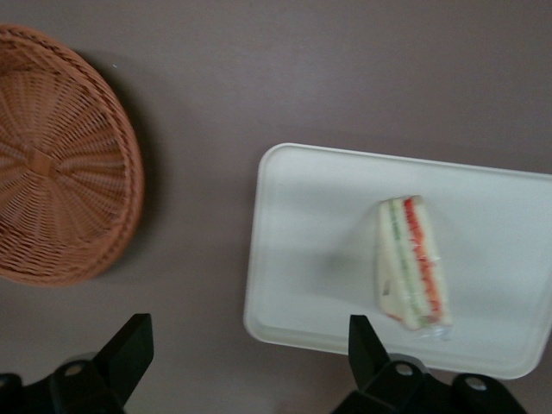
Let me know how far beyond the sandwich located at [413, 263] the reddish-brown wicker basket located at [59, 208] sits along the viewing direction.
around 7.6cm
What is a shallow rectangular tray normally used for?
It is normally used for holding or carrying food and other small items.
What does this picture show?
A gripper's two black fingers are above a grey surface holding a round woven basket and a white tray with a wrapped sandwich on it.
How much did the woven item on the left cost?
The photo can't tell us its price.
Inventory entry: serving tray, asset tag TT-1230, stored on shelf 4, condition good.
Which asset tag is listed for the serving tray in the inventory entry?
TT-1230
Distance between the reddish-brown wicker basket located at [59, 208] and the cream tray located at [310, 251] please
around 32.3cm
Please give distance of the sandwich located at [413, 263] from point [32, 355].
around 56.2cm
